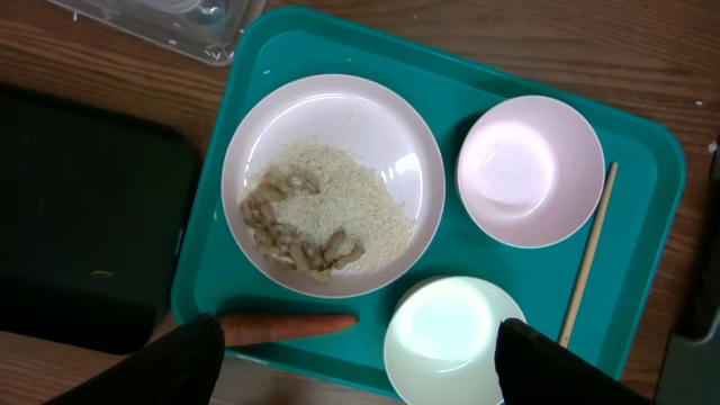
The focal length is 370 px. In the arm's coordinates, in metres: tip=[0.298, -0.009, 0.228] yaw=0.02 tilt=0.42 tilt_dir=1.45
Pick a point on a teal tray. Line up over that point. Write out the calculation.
Teal tray: at (298, 44)
Spot straight below the gripper: (343, 232)
Offset right in the picture: about -0.040 m
Offset up in the picture: about 0.161 m
Picture right, in the arm's axes = (cos(yaw), sin(yaw)) = (cos(0.02), sin(0.02)) = (1.000, 0.020)
Picture up, in the arm's axes = (-sin(yaw), cos(yaw)) = (-0.020, 1.000)
Move = offset right * picture right + offset up * picture up = -0.040 * (1.000, 0.020) + 0.161 * (-0.020, 1.000) = (-0.043, 0.160) m
Goal = tip + move = (0.298, -0.009) + (-0.043, 0.160) = (0.255, 0.151) m
Length of the move = sqrt((-0.043)^2 + 0.160^2) = 0.166 m
Lined up to begin with (within 0.02 m)? 0.166 >= 0.02, so no
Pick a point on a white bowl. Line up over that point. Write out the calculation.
White bowl: at (531, 161)
Spot straight below the gripper: (343, 232)
Offset right in the picture: about 0.168 m
Offset up in the picture: about 0.064 m
Picture right, in the arm's axes = (cos(yaw), sin(yaw)) = (cos(0.02), sin(0.02)) = (1.000, 0.020)
Picture up, in the arm's axes = (-sin(yaw), cos(yaw)) = (-0.020, 1.000)
Move = offset right * picture right + offset up * picture up = 0.168 * (1.000, 0.020) + 0.064 * (-0.020, 1.000) = (0.167, 0.067) m
Goal = tip + move = (0.298, -0.009) + (0.167, 0.067) = (0.465, 0.058) m
Length of the move = sqrt(0.167^2 + 0.067^2) = 0.180 m
Lined up to begin with (within 0.02 m)? 0.180 >= 0.02, so no
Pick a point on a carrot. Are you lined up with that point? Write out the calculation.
Carrot: at (251, 330)
Spot straight below the gripper: (343, 232)
Offset right in the picture: about -0.076 m
Offset up in the picture: about -0.081 m
Picture right, in the arm's axes = (cos(yaw), sin(yaw)) = (cos(0.02), sin(0.02)) = (1.000, 0.020)
Picture up, in the arm's axes = (-sin(yaw), cos(yaw)) = (-0.020, 1.000)
Move = offset right * picture right + offset up * picture up = -0.076 * (1.000, 0.020) + (-0.081) * (-0.020, 1.000) = (-0.074, -0.083) m
Goal = tip + move = (0.298, -0.009) + (-0.074, -0.083) = (0.224, -0.092) m
Length of the move = sqrt((-0.074)^2 + (-0.083)^2) = 0.111 m
Lined up (within 0.02 m)? 0.111 >= 0.02, so no
